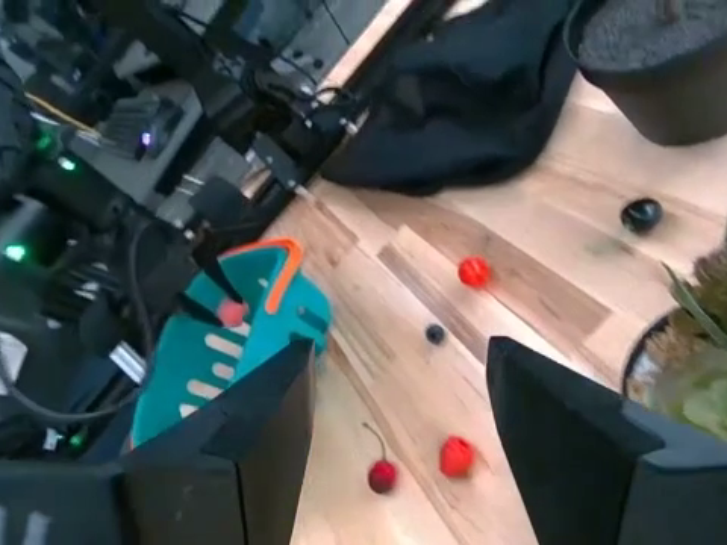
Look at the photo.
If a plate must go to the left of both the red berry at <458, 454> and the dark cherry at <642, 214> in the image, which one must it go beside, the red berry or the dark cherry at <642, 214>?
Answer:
the red berry
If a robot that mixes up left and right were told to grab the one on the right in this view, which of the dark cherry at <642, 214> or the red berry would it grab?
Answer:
the red berry
